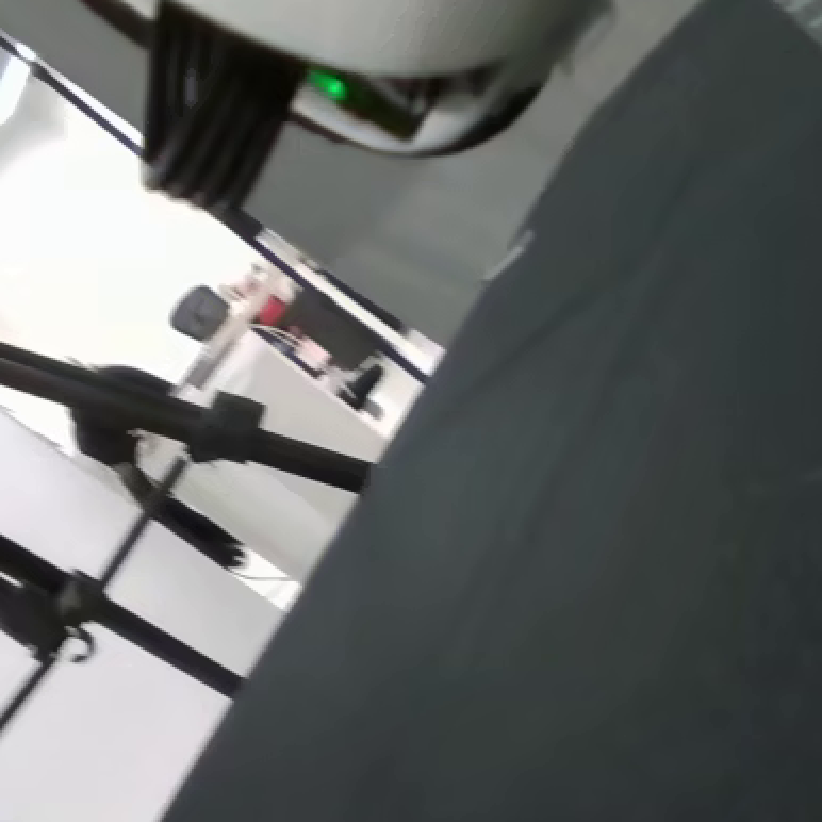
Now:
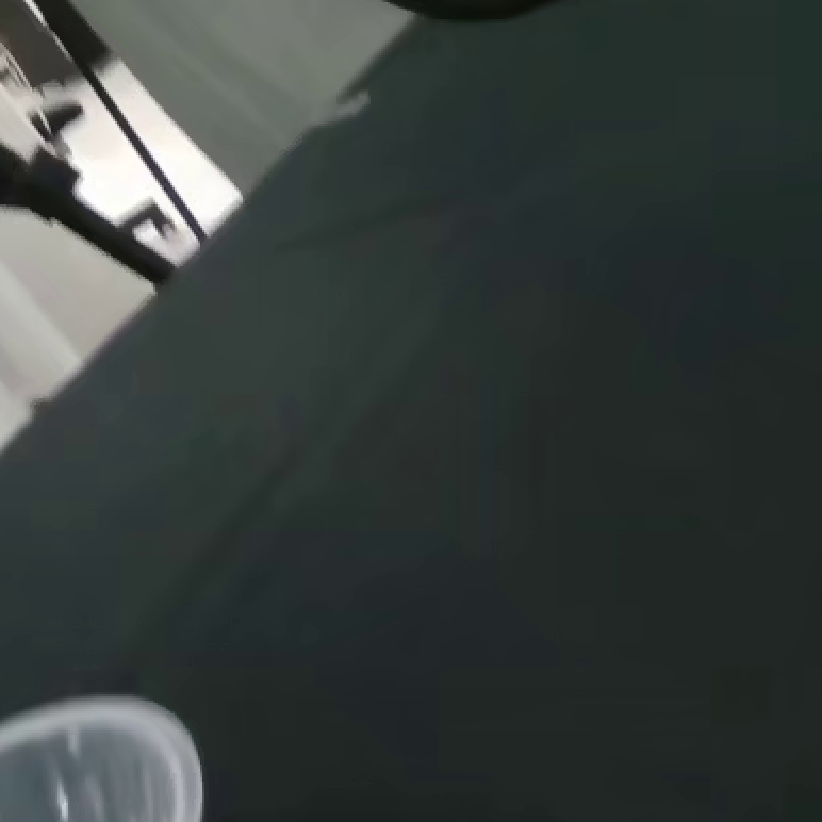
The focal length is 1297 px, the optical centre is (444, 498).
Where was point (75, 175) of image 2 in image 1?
[261, 410]
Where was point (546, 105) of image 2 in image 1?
[686, 153]
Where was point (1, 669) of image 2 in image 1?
out of view
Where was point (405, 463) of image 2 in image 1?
[556, 596]
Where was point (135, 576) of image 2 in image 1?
[311, 819]
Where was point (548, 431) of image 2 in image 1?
[701, 501]
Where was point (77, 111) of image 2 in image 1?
[379, 372]
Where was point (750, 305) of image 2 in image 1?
out of view
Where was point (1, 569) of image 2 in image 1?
out of view
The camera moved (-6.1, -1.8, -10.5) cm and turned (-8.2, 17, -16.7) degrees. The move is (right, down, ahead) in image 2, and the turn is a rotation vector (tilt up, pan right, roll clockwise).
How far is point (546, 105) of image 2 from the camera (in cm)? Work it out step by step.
Same point in image 1: (686, 153)
Lens distortion: small
Without the rotation = (686, 153) rotated by (8.2, -17, 16.7) degrees = (424, -12)
Shift in x = 424 - 546 = -122 px
Pixels from centre = 424 - 444 = -20 px
Depth = (focal length × move right - pixels from centre × move ahead) / shift = (1297 × (-6.1) - (-20) × (-10.5)) / (-122) = (-7911.7 - 210) / (-122) = -8121.7 / (-122) = 66.6 cm
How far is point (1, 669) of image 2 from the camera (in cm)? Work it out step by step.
Same point in image 1: out of view, so can't triangulate
Depth ≈ 47.7 cm
